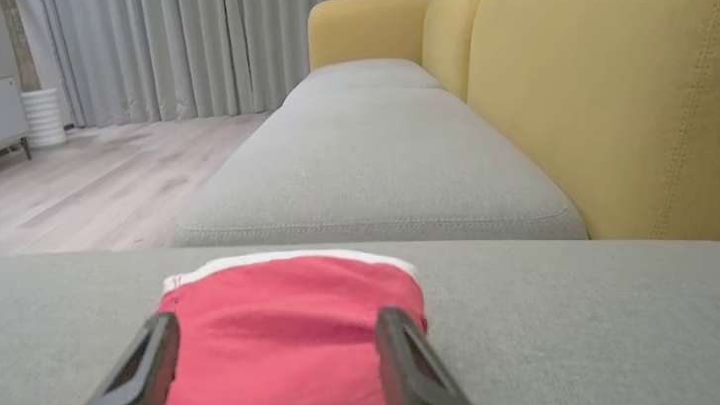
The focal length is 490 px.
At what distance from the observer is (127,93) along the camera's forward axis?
372.3 cm

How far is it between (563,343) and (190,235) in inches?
19.14

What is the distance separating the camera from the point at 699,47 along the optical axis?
545mm

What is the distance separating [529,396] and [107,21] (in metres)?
4.108

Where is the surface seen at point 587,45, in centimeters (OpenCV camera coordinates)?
(29.8, -20.3, 75.4)

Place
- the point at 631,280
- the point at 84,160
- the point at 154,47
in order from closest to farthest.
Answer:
the point at 631,280
the point at 84,160
the point at 154,47

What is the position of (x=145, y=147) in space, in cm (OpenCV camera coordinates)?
(-127.7, -33.9, 283.5)

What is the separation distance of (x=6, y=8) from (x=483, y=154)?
3335mm

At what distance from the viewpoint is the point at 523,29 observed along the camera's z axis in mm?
1059

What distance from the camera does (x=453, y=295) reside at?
352mm

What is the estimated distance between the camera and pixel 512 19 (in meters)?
1.155

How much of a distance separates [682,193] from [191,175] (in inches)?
77.06

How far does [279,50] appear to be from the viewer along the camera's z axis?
12.080 ft

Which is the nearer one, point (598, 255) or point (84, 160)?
point (598, 255)

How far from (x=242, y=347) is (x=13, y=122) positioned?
313.6 centimetres

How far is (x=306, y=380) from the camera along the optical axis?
0.650 feet

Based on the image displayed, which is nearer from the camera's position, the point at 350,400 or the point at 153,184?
the point at 350,400

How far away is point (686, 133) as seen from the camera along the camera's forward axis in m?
0.562

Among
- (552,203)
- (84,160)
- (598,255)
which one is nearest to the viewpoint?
(598,255)

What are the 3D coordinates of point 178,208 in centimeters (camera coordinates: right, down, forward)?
(-67.7, 1.7, 176.2)

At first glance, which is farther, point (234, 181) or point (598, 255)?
point (234, 181)

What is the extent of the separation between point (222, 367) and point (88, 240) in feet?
5.079

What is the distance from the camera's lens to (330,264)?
0.260 m
